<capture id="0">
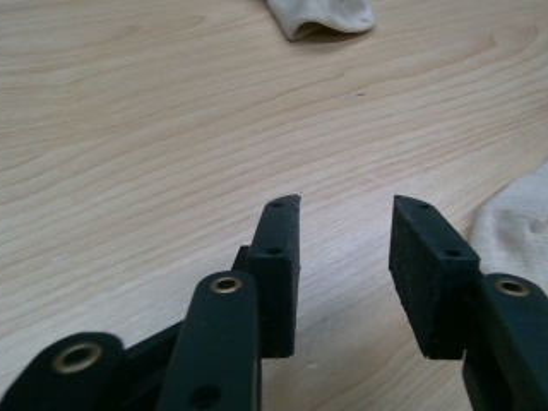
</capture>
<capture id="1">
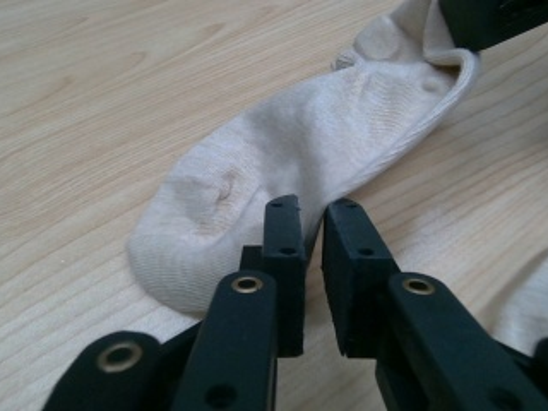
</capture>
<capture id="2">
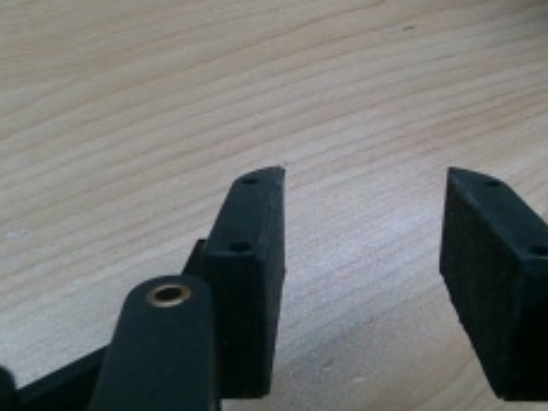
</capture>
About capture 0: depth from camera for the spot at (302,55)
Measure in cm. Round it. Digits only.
23
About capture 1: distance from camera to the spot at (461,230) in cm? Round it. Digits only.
13
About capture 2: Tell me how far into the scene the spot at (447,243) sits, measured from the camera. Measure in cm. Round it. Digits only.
10
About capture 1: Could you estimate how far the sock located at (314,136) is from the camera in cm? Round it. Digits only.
11
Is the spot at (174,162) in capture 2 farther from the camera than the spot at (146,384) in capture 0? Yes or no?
yes
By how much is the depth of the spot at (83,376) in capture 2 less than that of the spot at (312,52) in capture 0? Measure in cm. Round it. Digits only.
16
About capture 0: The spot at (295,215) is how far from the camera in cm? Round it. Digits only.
9
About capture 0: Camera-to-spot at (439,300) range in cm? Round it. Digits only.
7
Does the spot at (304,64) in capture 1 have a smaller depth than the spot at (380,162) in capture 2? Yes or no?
no
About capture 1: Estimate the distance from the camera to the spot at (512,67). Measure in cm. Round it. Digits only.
19
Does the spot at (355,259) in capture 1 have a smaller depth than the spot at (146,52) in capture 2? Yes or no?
yes
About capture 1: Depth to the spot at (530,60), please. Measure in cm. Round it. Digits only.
19
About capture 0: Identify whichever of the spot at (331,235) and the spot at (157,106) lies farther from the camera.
spot at (157,106)
